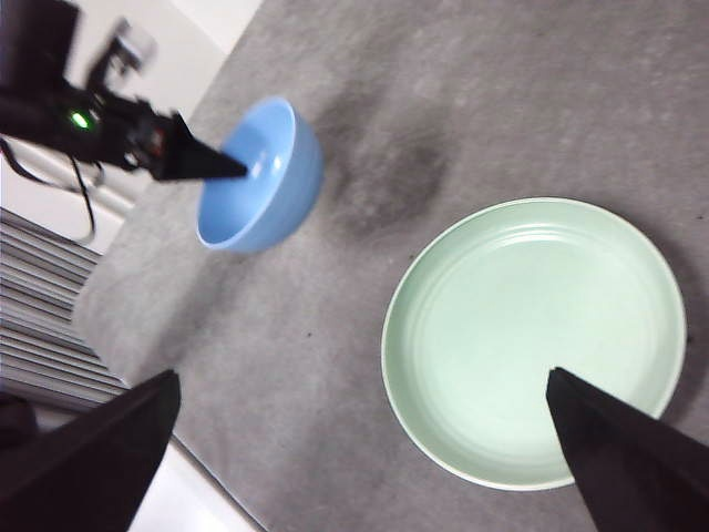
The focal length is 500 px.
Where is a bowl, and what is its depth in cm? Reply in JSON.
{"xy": [260, 178], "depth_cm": 45.8}
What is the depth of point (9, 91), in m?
0.340
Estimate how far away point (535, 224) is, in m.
0.368
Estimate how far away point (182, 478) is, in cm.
48.0
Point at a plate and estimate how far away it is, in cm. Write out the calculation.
Pixel: (534, 338)
Opposite edges: (408, 434), (654, 245)
Apparent size = √((654 − 408)² + (434 − 245)²) = 310 px
Real size ≈ 19.6 cm
Distance = focal length × real size ÷ apparent size = 500 × 19.6 ÷ 310 = 31.6 cm
